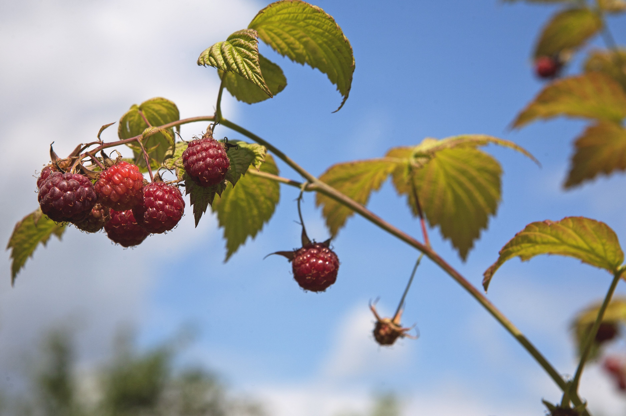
The raspberry at pixel (66, 196) — how wide is it in reality? Roughly is fine.
Approx. 18mm.

Find the real distance, not the image one, between the raspberry at pixel (66, 196) and the green leaf at pixel (564, 244). Roughly is fine.
Approx. 178mm.

Now determine: the raspberry at pixel (66, 196) or the green leaf at pixel (564, 244), which is farther from the camera?
The green leaf.

